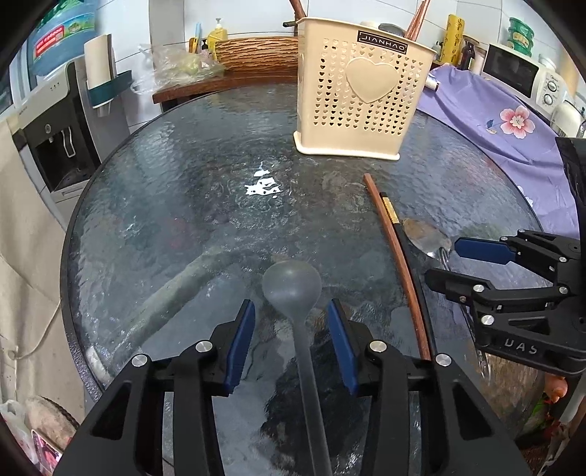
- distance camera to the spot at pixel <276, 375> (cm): 10.8
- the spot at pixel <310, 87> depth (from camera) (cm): 17.7
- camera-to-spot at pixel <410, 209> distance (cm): 19.6
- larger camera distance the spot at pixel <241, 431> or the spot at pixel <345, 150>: spot at pixel <345, 150>
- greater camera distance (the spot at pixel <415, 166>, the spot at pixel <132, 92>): spot at pixel <132, 92>
